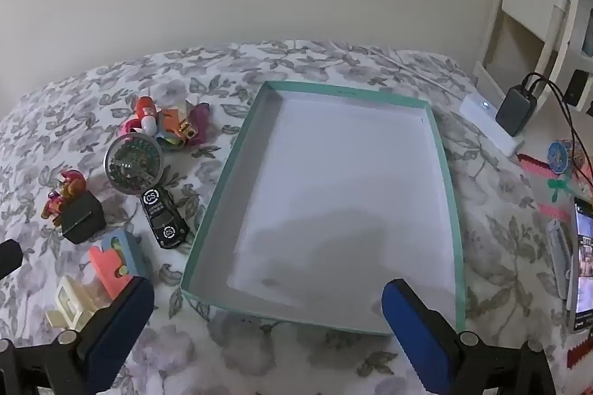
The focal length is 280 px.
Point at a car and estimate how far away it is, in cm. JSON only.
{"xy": [164, 218], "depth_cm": 24.6}
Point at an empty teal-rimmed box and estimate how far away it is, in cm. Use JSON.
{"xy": [216, 205], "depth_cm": 25.5}
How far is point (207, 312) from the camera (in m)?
0.212
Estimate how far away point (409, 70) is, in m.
0.398
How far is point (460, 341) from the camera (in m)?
0.060
